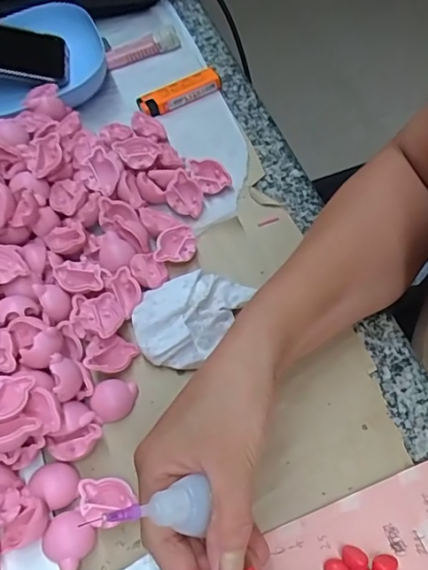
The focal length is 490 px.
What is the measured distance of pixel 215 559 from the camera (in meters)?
0.227

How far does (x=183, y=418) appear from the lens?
9.81 inches

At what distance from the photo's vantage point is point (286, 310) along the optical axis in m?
0.286

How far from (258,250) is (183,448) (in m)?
0.198

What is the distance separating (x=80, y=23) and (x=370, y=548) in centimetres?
55.4

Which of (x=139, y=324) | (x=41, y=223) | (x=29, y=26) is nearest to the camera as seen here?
(x=139, y=324)

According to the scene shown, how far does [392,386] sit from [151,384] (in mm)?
168

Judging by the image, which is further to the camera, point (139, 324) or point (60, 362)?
point (139, 324)

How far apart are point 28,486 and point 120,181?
0.236 m

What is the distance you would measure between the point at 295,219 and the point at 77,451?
0.241 metres

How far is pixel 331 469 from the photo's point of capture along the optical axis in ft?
0.971

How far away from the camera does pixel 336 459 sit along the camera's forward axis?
0.980 feet

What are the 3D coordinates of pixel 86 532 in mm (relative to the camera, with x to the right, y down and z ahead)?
(-73, 145, 286)

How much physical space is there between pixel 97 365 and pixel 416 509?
226 mm

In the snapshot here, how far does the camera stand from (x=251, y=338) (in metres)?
0.274

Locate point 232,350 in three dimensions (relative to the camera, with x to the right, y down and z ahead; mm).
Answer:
(11, 37, 272)

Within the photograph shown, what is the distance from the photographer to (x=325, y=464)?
298 millimetres

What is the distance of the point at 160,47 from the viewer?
54.5cm

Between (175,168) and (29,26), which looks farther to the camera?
(29,26)

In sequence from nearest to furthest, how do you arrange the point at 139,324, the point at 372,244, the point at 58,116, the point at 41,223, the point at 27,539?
the point at 27,539 < the point at 372,244 < the point at 139,324 < the point at 41,223 < the point at 58,116

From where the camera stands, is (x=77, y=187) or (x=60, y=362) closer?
(x=60, y=362)

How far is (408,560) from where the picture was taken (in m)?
0.259

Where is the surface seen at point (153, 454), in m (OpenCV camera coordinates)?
(-0.030, 0.087, 0.250)
